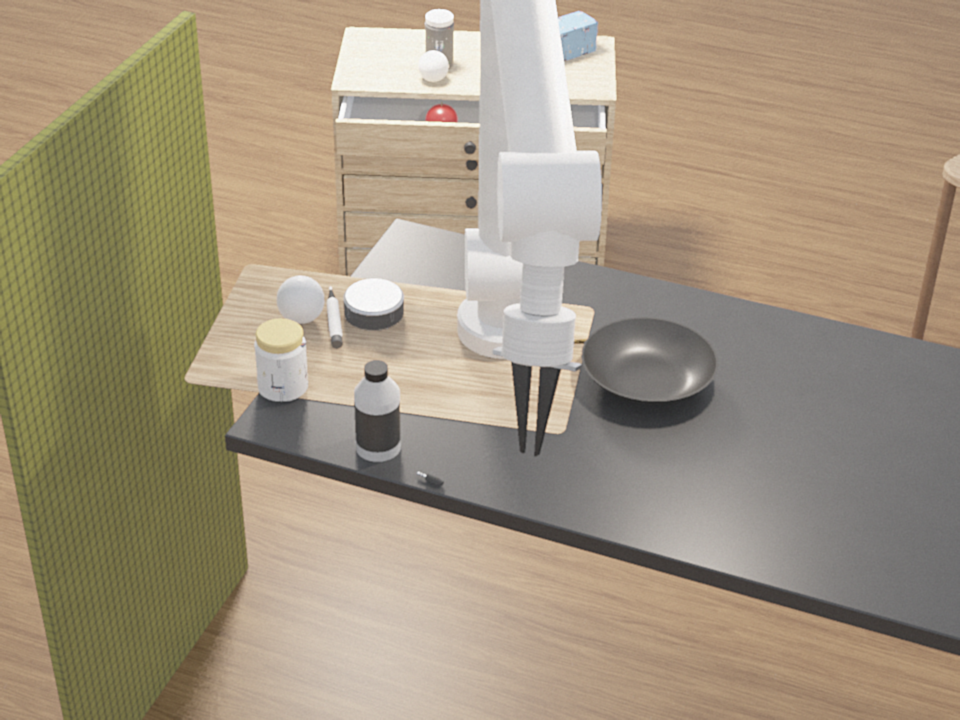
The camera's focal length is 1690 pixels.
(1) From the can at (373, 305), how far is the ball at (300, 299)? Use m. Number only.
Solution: 0.1
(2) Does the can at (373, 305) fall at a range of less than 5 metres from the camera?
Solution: yes
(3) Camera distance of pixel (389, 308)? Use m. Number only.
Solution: 2.4
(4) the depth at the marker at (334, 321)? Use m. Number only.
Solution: 2.4
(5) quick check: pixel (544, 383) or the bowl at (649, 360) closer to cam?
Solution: pixel (544, 383)
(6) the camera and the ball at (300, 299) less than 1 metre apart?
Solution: no
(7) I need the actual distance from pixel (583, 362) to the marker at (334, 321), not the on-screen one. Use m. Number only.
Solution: 0.4
